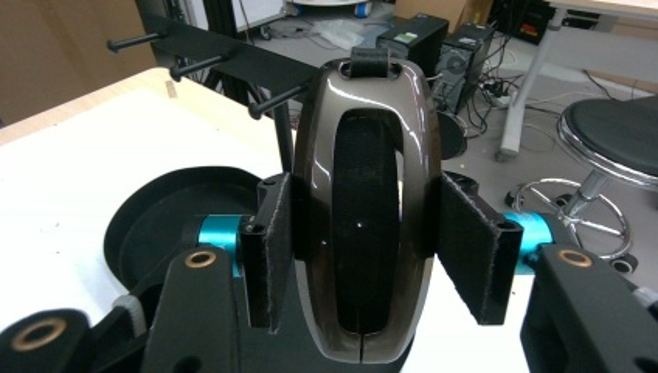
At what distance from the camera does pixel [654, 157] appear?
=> 77 centimeters
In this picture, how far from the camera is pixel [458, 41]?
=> 157 centimeters
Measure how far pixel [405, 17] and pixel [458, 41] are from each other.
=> 111 centimeters
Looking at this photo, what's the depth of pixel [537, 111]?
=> 181 centimeters
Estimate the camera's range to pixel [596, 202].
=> 129 centimeters
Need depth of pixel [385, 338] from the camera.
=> 9 centimeters
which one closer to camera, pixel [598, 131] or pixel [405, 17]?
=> pixel [598, 131]
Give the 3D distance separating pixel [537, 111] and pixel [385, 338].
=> 209 centimeters
